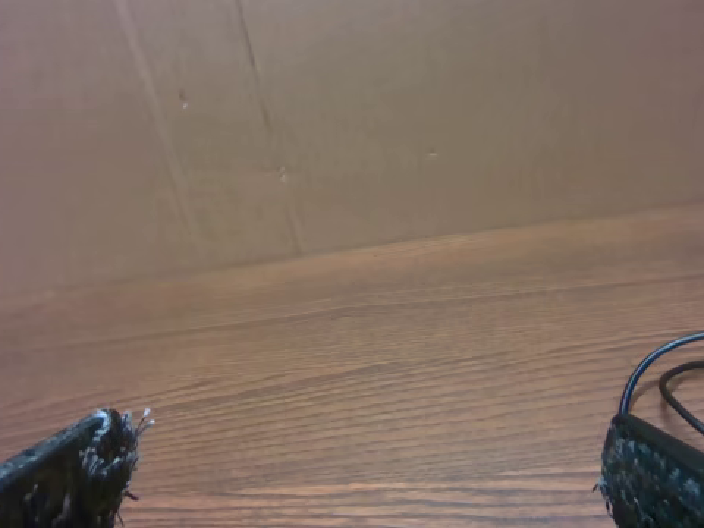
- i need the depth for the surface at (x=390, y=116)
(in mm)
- Roughly 570 mm from the viewpoint.
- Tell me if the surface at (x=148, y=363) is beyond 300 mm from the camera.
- Yes
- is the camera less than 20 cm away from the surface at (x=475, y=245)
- No
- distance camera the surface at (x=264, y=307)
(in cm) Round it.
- Maybe 55 cm.
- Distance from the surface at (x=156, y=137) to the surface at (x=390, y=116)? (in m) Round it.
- 0.30 m
